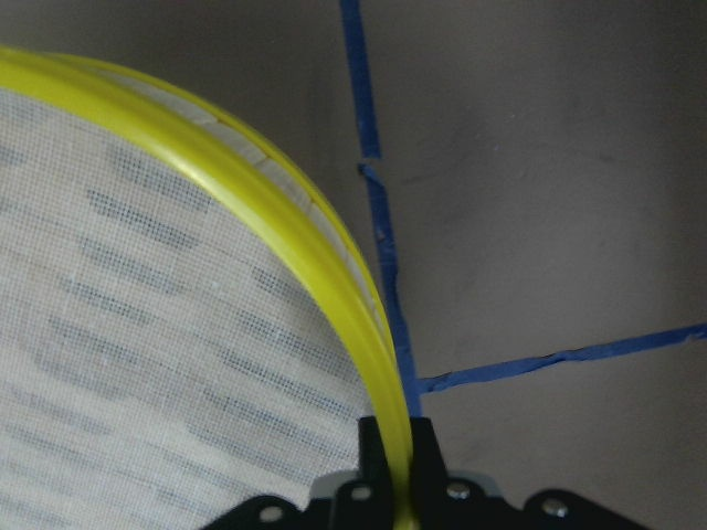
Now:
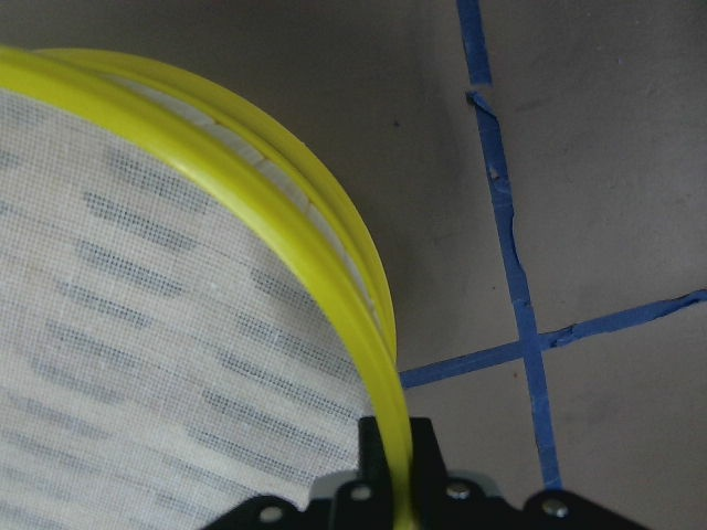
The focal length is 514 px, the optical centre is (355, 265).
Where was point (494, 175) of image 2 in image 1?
[381, 236]
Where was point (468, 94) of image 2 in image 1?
[360, 166]
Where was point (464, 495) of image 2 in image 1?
on the gripper
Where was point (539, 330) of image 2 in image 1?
[418, 375]
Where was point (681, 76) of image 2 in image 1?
[550, 164]
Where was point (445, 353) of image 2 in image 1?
hidden
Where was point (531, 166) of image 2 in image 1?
[414, 231]
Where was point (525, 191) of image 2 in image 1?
[408, 253]
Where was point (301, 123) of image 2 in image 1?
hidden
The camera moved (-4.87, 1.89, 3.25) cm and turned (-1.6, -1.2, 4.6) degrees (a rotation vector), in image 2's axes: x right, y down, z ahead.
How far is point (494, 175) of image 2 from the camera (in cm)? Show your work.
Same point in image 1: (381, 236)
Lens distortion: small
With the camera's turn undone = (381, 236) rotated by (1.6, 1.2, -4.6) degrees = (389, 219)
Disparity in x = 389 − 494 = -105 px
Pixels from centre = 389 − 355 = 34 px
Depth = (focal length × move right − pixels from centre × move ahead) ÷ disparity = (514 × (-4.87) − 34 × 3.25) ÷ (-105) = (-2503.18 − 110.5) ÷ (-105) = -2613.68 ÷ (-105) = 24.9 cm
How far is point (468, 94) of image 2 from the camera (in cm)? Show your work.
Same point in image 1: (360, 166)
Lens distortion: small
With the camera's turn undone = (360, 166) rotated by (1.6, 1.2, -4.6) degrees = (362, 151)
Disparity in x = 362 − 468 = -106 px
Pixels from centre = 362 − 355 = 7 px
Depth = (focal length × move right − pixels from centre × move ahead) ÷ disparity = (514 × (-4.87) − 7 × 3.25) ÷ (-106) = (-2503.18 − 22.75) ÷ (-106) = -2525.93 ÷ (-106) = 23.8 cm
